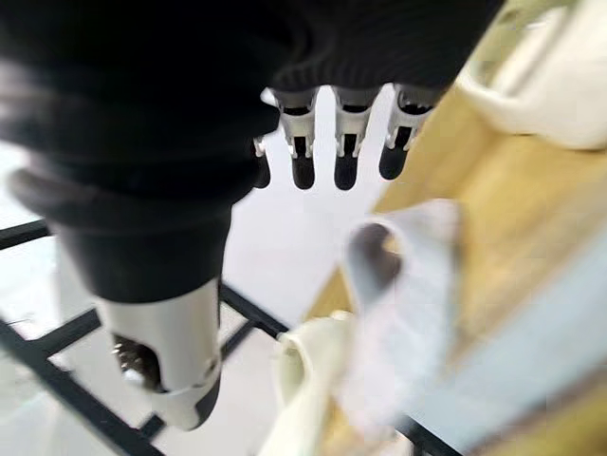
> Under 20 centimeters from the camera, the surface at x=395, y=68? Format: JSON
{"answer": true}
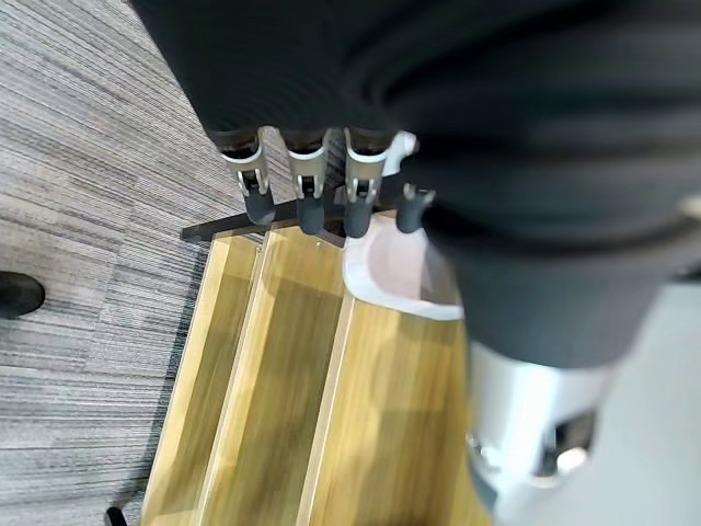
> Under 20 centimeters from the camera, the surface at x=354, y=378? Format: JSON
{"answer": false}
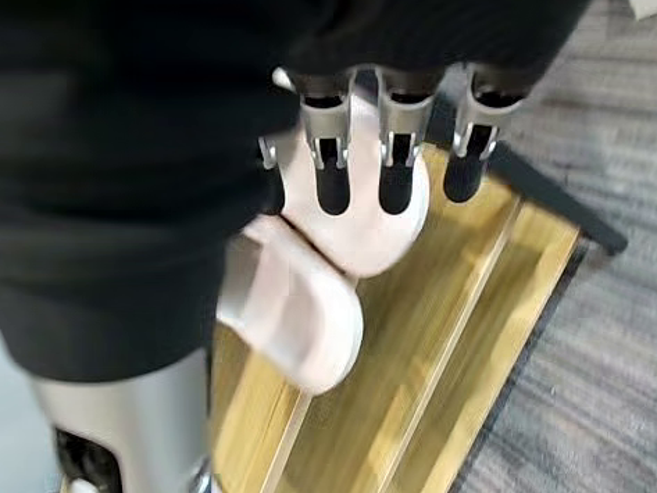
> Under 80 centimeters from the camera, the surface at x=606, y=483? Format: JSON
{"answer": true}
